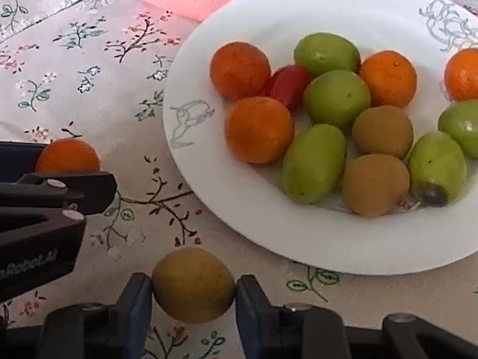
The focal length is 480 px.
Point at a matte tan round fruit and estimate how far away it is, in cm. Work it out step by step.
Pixel: (192, 281)
Endpoints: (163, 257), (221, 315)
Span in pixels = √((221 − 163)² + (315 − 257)²) = 82 px
Real span ≈ 2.4 cm
Distance from the camera = focal length × real span / span in pixels = 480 × 2.4 / 82 = 14.0 cm
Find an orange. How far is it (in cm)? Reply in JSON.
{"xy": [391, 78], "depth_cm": 21.4}
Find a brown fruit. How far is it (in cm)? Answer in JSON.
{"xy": [381, 128], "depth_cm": 19.8}
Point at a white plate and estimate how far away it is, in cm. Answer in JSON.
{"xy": [377, 15], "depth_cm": 26.8}
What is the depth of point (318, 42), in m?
0.233
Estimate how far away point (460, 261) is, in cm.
18.2
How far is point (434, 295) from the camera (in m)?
0.174
